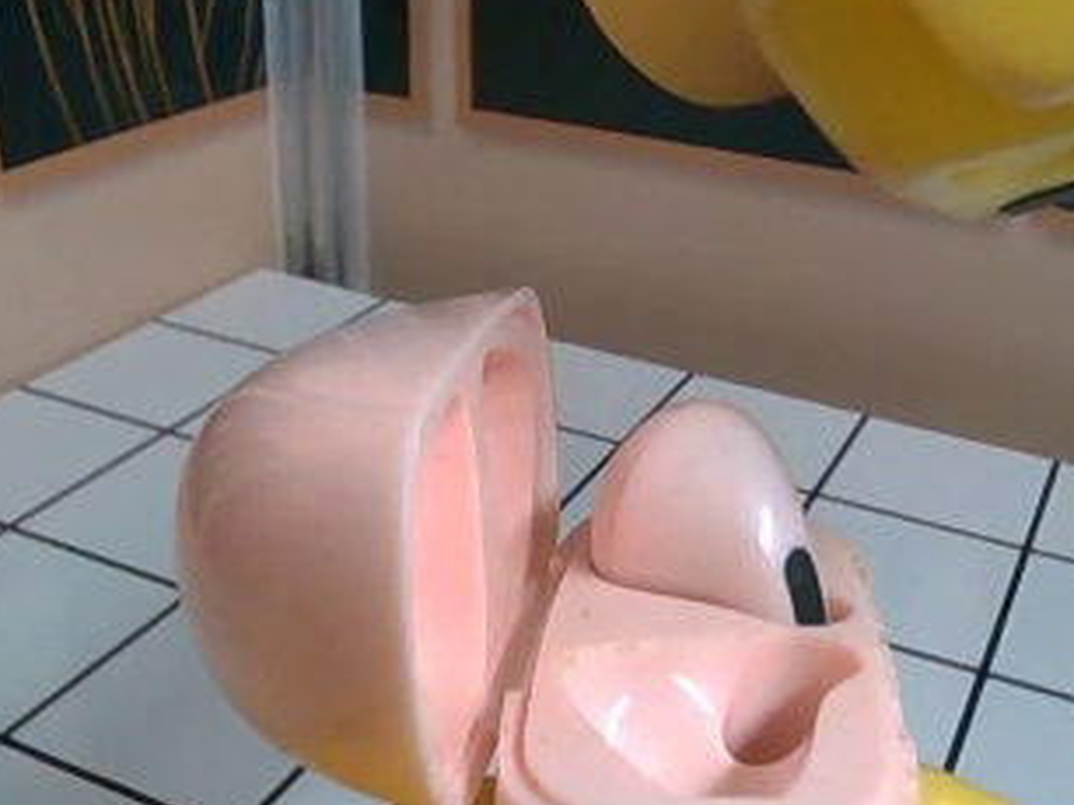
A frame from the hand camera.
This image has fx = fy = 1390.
the earbud at (701, 519) aperture needed (m): 0.013
measured depth of the lid at (365, 502) (m): 0.064
estimated depth of the earbud at (701, 519) (m): 0.084
camera range to the pink charging case at (701, 754) (m): 0.073
